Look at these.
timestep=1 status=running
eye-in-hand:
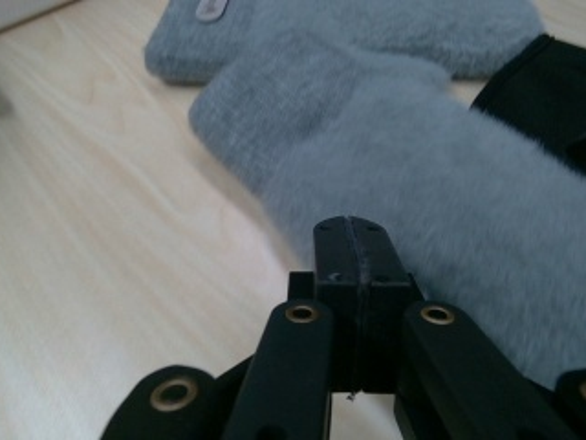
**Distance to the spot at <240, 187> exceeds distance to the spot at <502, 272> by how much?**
About 0.074 metres.

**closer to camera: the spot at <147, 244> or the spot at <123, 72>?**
The spot at <147, 244>.

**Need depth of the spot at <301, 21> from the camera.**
About 0.223 metres.

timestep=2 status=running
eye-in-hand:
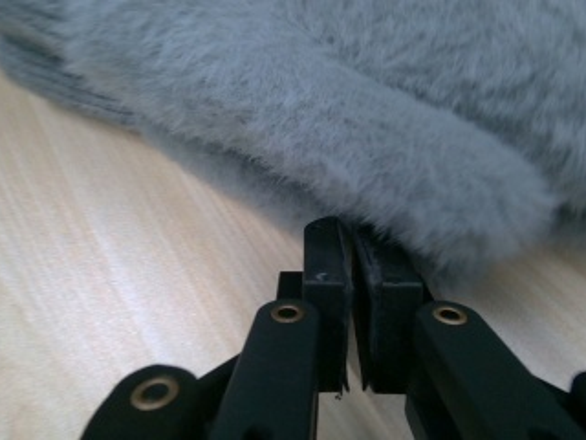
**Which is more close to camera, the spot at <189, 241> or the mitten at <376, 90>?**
The mitten at <376, 90>.

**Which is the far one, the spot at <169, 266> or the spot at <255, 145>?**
The spot at <169, 266>.

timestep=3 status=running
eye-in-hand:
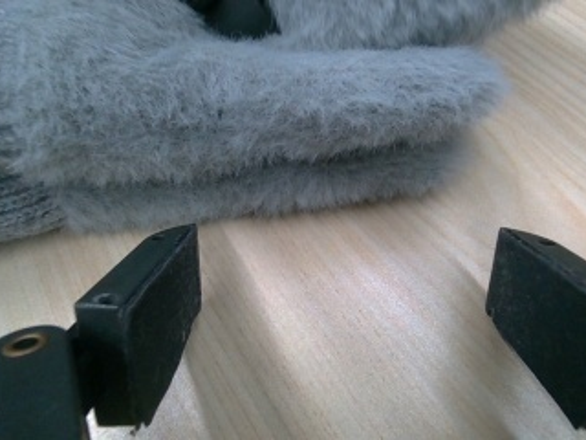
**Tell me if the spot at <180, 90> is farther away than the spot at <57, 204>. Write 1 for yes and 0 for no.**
0

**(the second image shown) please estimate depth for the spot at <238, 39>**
About 0.094 metres.

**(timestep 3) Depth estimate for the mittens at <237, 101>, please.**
About 0.094 metres.

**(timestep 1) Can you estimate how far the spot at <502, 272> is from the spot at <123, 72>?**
About 0.250 metres.

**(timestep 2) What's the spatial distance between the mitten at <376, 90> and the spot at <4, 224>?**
About 0.129 metres.

